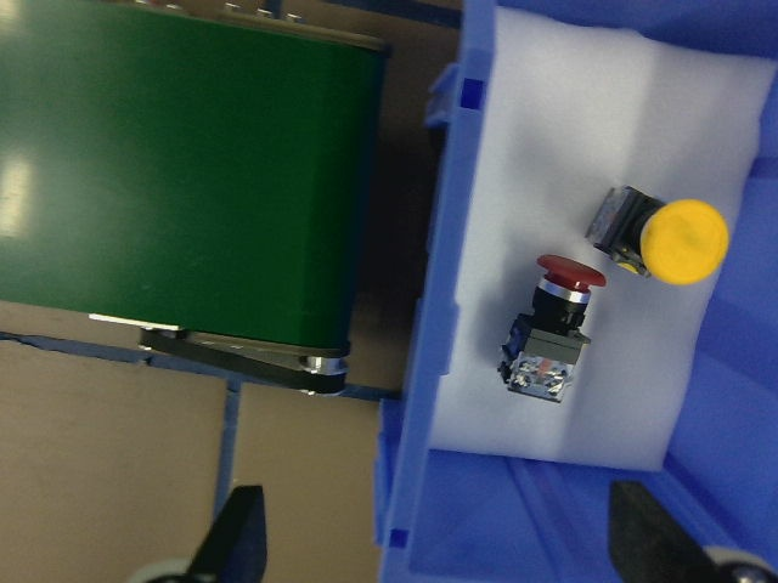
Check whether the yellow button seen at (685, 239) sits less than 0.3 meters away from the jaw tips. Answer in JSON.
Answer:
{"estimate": true}
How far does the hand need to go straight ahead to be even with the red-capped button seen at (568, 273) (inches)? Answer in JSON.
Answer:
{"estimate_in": 5.4}
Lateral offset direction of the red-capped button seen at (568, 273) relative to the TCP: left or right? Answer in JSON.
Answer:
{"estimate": "right"}
